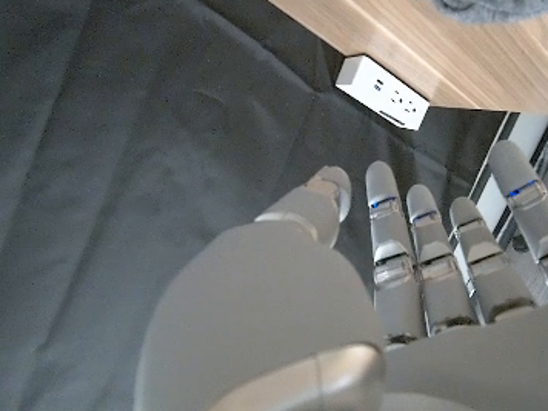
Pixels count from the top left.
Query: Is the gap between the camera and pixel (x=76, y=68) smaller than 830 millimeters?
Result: yes
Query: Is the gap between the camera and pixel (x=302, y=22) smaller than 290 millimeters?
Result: no
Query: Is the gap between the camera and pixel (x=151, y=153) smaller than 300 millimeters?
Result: no
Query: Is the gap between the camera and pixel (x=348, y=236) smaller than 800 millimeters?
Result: yes
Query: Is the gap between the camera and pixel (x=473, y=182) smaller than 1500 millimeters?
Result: yes
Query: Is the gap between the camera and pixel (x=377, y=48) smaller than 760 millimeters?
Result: yes
